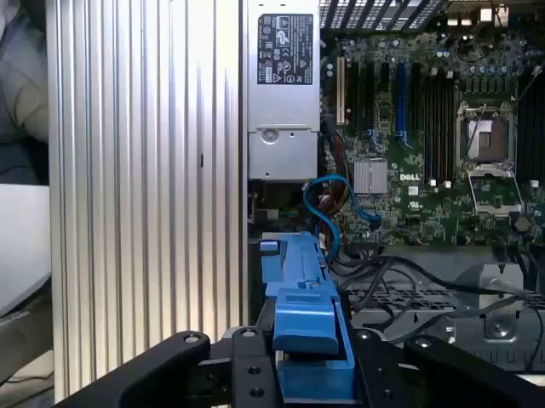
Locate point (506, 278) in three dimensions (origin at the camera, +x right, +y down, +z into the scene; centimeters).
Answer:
(26.2, 7.8, 37.3)

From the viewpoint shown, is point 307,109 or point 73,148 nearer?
point 307,109

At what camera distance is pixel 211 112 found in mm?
468

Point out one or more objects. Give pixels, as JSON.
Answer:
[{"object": "blue cable", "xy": [333, 178]}]

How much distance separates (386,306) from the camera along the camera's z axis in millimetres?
393

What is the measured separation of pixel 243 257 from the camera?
12.14 inches

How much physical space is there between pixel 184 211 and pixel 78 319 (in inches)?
8.59

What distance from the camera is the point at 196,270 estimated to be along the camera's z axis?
1.544 ft

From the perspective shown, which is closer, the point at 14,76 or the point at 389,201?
the point at 389,201

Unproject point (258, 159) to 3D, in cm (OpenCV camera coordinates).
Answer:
(-1.2, -4.5, 30.7)

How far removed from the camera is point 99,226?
468 millimetres

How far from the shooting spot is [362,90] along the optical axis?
0.44m

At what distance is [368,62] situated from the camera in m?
0.44

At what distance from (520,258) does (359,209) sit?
0.766 feet

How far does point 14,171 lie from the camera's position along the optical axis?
1.901ft

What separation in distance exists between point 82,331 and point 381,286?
1.393 ft

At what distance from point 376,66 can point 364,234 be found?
223 mm

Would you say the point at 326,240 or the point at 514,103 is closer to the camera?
the point at 326,240
